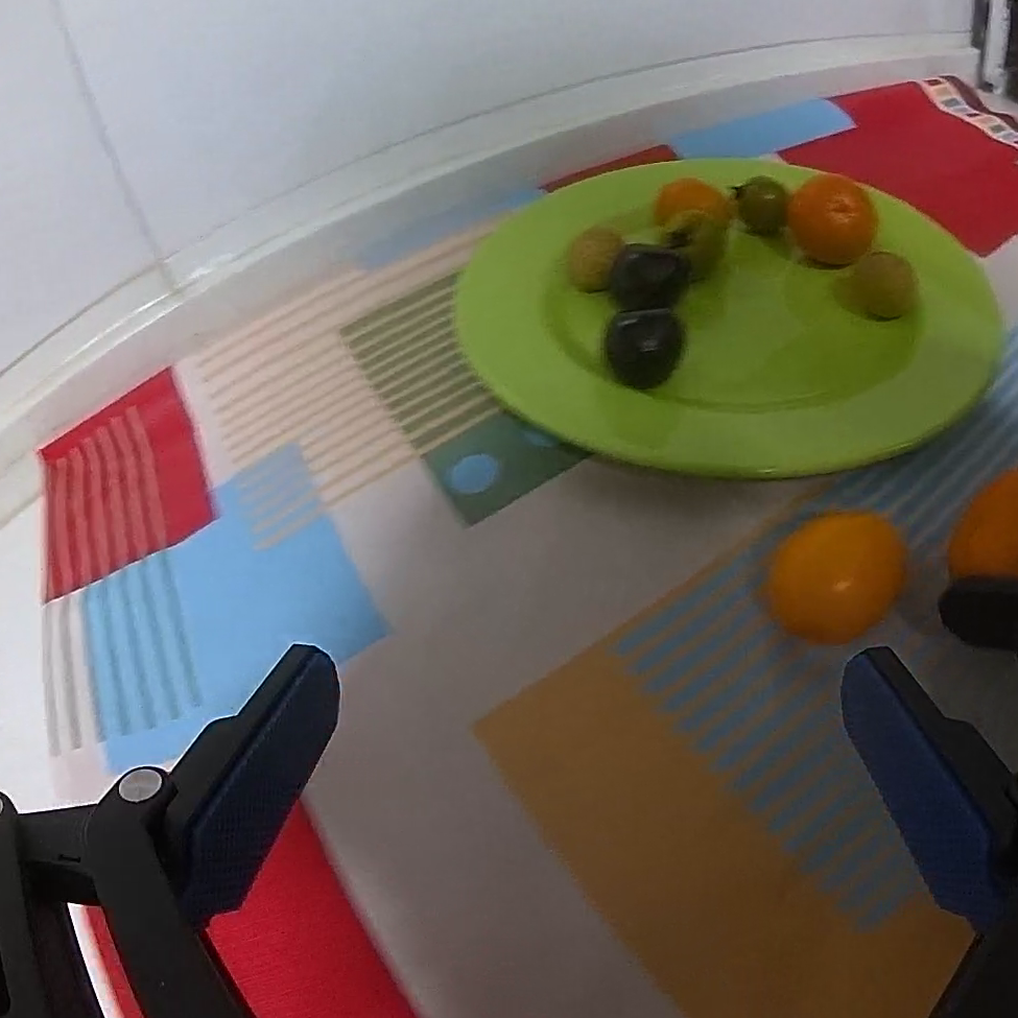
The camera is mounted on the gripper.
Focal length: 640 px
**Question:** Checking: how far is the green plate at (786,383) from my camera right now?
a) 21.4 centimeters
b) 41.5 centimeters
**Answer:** a

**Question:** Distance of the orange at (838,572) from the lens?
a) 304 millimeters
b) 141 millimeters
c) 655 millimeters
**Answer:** b

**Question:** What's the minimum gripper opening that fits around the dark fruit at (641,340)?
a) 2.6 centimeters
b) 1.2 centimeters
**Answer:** a

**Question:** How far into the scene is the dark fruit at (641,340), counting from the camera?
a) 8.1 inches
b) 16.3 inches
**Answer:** a

